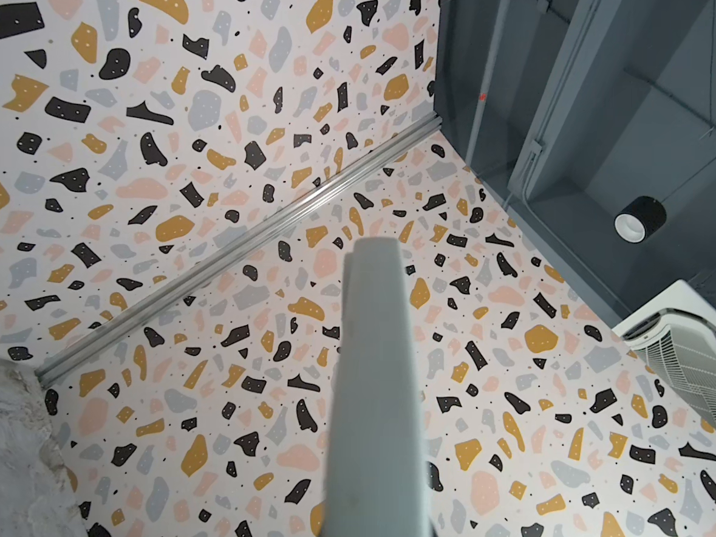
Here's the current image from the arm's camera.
The camera depth at the point at x=116, y=214 is 651 millimeters.
The camera depth at the point at x=504, y=337 is 808 millimeters.
The camera depth at the point at x=122, y=79 is 523 millimeters.
The camera depth at the point at x=195, y=150 is 654 millimeters.
The camera depth at the point at x=673, y=409 is 741 millimeters.
The camera depth at the point at x=710, y=25 is 2006 millimeters.
The camera depth at the point at x=535, y=531 is 668 millimeters.
The distance separating the point at x=195, y=150 and the point at x=535, y=531 is roughly 804 millimeters.
